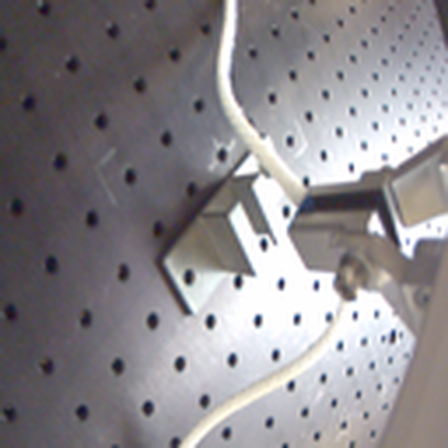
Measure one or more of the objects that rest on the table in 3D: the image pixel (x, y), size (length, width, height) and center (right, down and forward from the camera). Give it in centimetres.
- silver metal bracket: [225, 239]; [7.5, 4.2, 2.9]; [0.8, 0.7, 19.2] cm

